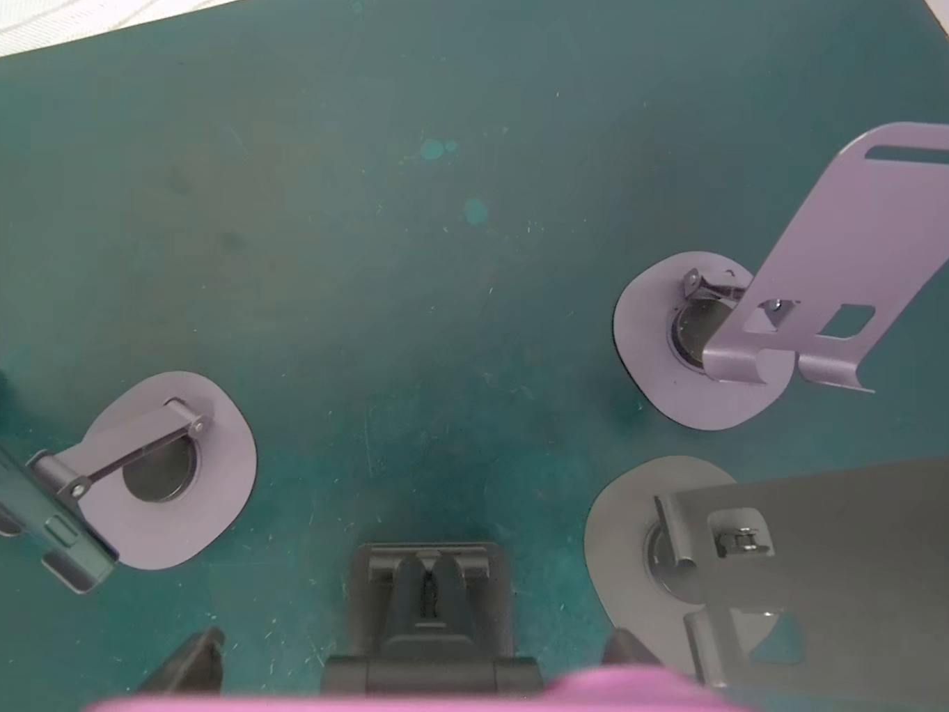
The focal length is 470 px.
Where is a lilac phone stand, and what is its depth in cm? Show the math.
Location: (157, 476)
Opposite edges: (110, 404), (207, 544)
Apparent size = sqrt((207 - 110)^2 + (544 - 404)^2) = 170 px
True size ≈ 8.2 cm
Distance from the camera = focal length * true size / apparent size = 470 * 8.2 / 170 = 22.7 cm
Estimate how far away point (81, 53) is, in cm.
28.7
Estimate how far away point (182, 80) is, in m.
0.280
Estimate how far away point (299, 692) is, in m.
0.200
